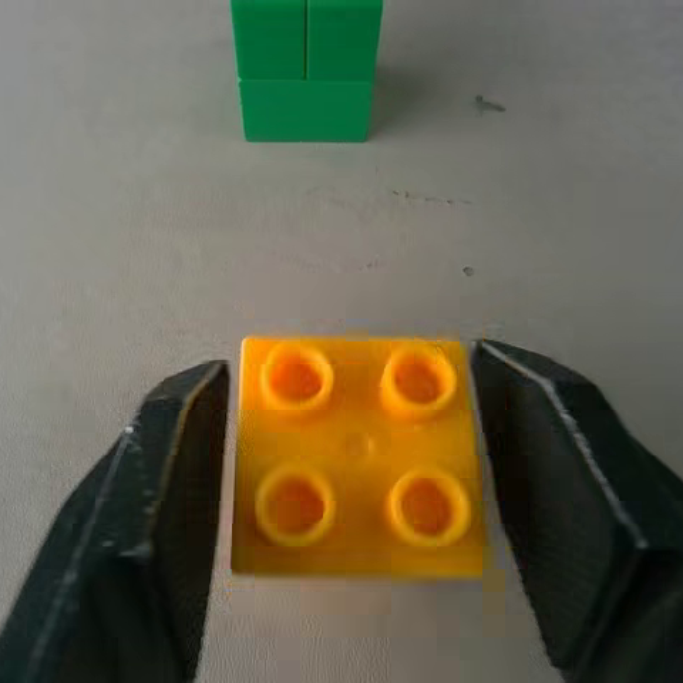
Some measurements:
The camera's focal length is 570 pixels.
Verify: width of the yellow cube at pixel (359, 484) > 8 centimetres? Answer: No
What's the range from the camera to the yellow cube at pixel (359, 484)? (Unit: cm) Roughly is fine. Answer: Around 8 centimetres
